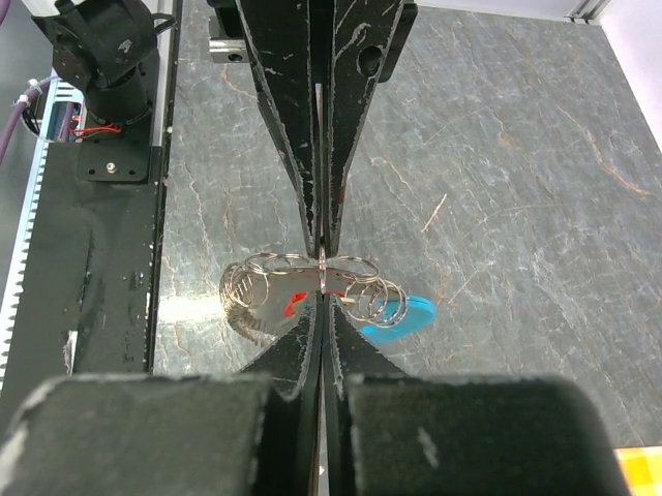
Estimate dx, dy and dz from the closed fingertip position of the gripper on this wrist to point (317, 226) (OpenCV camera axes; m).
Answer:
(-0.003, -0.029, 0.008)

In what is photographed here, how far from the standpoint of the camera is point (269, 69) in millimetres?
119

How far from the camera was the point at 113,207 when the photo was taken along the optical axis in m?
0.422

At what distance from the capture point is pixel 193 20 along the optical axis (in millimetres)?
547

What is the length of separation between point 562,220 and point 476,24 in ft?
1.171

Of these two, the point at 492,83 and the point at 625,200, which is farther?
the point at 492,83

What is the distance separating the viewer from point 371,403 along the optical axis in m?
0.033

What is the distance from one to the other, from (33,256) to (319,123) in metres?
0.381

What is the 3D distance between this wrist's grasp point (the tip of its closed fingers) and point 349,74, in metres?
0.079

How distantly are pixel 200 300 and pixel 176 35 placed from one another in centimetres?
36.5

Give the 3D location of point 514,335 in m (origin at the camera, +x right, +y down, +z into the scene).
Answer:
(0.206, 0.096, 0.447)

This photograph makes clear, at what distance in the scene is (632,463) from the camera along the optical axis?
407mm

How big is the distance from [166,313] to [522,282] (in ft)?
1.302

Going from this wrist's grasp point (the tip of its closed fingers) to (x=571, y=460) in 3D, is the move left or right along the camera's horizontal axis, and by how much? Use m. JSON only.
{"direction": "right", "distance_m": 0.020}

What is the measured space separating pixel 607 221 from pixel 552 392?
615 millimetres

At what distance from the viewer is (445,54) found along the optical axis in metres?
0.606

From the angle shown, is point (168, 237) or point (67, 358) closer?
point (67, 358)

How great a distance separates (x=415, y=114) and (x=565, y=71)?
295mm

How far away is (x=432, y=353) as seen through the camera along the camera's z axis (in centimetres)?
42.3

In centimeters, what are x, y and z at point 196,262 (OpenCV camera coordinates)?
(-13.7, 1.4, 41.7)

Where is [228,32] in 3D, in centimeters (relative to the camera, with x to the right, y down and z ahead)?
(-4.1, -8.8, 16.3)

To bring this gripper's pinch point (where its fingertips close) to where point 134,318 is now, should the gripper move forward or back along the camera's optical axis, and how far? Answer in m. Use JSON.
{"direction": "forward", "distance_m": 0.235}

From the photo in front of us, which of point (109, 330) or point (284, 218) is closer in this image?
point (109, 330)

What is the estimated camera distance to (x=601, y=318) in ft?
1.558

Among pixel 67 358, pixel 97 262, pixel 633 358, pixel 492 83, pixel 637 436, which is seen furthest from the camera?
pixel 492 83

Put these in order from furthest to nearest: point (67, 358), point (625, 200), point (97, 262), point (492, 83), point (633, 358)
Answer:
point (492, 83)
point (625, 200)
point (633, 358)
point (97, 262)
point (67, 358)

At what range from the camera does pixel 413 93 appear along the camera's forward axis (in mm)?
563
